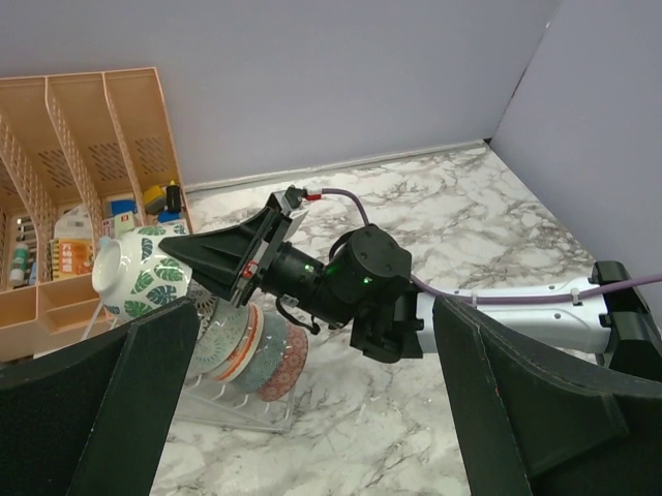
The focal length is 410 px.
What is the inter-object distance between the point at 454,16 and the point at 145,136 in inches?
26.16

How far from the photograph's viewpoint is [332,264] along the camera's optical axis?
39.8cm

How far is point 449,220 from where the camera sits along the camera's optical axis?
3.046ft

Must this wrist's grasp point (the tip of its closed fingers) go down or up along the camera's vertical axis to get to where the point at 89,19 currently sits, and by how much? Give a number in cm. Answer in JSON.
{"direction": "up", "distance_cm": 37.1}

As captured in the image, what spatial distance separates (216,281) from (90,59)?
499 mm

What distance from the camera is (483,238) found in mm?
906

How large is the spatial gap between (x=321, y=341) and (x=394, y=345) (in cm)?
28.7

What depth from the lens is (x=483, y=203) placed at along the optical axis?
980 mm

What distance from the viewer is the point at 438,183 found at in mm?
1006

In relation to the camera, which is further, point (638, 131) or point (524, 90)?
point (524, 90)

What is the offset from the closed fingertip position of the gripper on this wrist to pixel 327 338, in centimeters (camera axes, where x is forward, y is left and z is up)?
(55.8, 0.6, -12.9)

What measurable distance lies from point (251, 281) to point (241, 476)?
1.094 feet

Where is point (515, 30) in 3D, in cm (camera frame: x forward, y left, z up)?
(91.1, -41.1, 50.7)

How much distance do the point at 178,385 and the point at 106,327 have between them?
60.9cm

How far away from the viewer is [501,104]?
1.082 meters

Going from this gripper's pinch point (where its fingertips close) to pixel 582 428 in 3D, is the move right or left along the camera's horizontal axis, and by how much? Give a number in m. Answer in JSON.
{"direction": "right", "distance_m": 0.045}

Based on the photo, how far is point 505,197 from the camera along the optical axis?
1.004 meters

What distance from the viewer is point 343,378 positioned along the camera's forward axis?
666mm

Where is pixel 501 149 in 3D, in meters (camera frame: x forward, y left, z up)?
(1.153, -0.475, 0.298)

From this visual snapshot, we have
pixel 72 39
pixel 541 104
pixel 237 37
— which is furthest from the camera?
pixel 541 104

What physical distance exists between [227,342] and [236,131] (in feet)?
1.660

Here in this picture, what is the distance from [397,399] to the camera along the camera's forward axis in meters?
0.655

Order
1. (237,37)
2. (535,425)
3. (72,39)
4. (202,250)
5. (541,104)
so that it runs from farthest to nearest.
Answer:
(541,104) → (237,37) → (72,39) → (202,250) → (535,425)

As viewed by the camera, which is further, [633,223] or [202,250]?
[633,223]

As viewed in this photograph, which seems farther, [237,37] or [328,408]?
[237,37]

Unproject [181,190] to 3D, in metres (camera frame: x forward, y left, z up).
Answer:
(0.780, 0.296, 0.121)

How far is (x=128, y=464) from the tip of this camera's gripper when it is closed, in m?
0.074
